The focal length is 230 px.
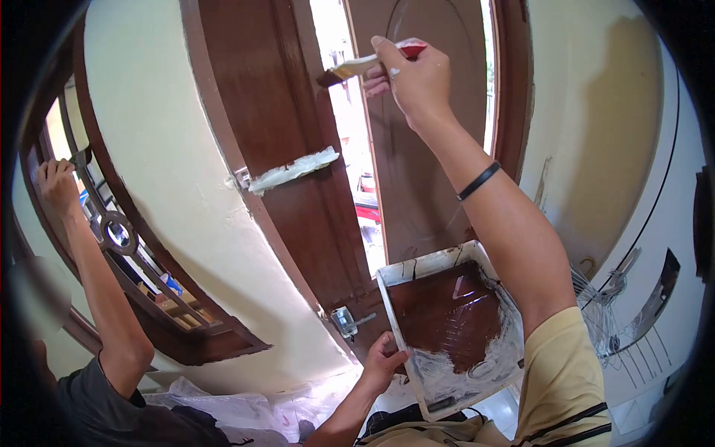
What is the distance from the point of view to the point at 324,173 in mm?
397

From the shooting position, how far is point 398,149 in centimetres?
45.0

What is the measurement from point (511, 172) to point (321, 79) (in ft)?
2.321

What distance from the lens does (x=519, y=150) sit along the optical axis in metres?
0.627

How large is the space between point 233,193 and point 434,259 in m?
0.469

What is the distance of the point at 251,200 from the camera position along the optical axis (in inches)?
16.48

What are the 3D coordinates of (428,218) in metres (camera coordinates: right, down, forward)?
(0.185, -0.014, 0.618)

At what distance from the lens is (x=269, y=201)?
37.3cm

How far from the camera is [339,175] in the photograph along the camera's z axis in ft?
1.365

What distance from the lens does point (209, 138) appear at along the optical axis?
31.0 centimetres

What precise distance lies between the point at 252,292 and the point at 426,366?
1.537ft

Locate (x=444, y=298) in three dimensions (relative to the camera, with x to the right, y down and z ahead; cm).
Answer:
(21.5, 19.3, 54.6)

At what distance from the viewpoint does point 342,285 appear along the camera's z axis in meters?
0.602

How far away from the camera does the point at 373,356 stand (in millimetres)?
370

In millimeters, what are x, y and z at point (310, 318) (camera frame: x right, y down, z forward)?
(-173, 317, 714)

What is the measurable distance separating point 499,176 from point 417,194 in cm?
36.5
